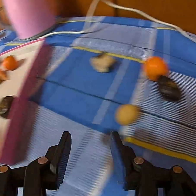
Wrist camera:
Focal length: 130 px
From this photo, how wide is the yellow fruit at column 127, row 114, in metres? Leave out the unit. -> 0.031
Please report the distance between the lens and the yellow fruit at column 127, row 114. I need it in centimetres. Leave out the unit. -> 15.9
